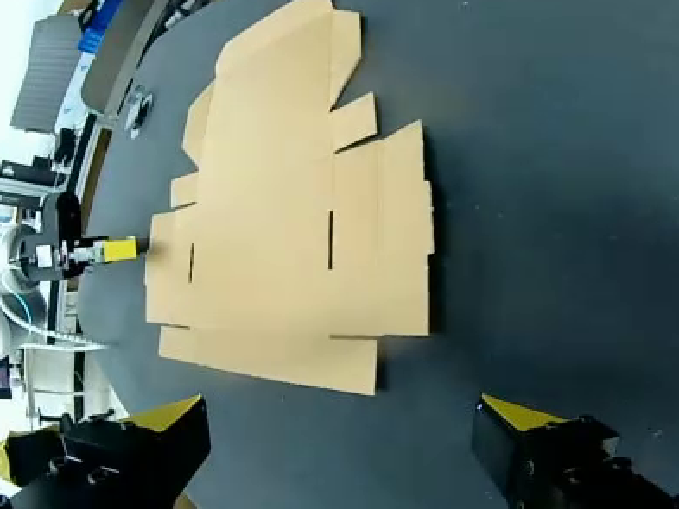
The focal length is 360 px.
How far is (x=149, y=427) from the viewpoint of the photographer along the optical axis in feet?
0.260

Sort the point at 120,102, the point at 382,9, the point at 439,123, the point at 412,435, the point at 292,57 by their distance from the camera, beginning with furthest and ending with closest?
the point at 120,102, the point at 292,57, the point at 382,9, the point at 439,123, the point at 412,435

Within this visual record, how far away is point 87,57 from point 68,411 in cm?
329.3

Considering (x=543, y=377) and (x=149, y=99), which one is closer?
(x=543, y=377)

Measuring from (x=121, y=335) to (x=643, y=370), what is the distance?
62.6 cm

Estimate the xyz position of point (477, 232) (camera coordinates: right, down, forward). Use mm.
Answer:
(82, -14, 205)

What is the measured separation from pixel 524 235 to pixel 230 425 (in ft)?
0.978

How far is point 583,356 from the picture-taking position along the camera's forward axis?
0.516 feet

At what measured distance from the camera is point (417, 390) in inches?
8.32

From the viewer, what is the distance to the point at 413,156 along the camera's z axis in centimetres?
23.6

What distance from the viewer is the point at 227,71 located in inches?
16.21

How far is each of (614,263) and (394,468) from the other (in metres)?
0.186

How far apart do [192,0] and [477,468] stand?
10.077 ft

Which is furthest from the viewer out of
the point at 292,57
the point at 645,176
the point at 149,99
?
the point at 149,99

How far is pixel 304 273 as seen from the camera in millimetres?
278

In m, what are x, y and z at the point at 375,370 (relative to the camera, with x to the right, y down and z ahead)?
(0.024, 0.075, 0.229)

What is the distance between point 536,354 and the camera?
0.173m

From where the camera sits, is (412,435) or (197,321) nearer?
(412,435)

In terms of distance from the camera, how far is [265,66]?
362 millimetres

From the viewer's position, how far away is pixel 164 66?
575 mm

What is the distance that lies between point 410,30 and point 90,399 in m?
3.880

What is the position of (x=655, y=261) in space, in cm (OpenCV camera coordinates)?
(16.8, 0.0, 14.0)

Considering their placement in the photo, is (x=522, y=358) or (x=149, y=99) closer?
(x=522, y=358)
